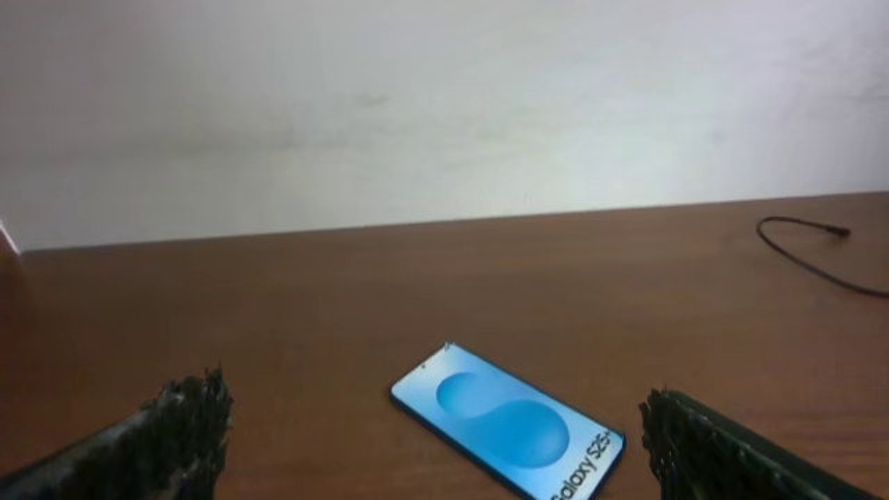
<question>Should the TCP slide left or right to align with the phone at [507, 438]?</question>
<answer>Right</answer>
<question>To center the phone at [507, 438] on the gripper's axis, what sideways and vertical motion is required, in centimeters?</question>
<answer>4.2 centimeters right; 17.2 centimeters down</answer>
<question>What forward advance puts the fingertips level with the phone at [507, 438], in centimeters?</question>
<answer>14.4 centimeters</answer>
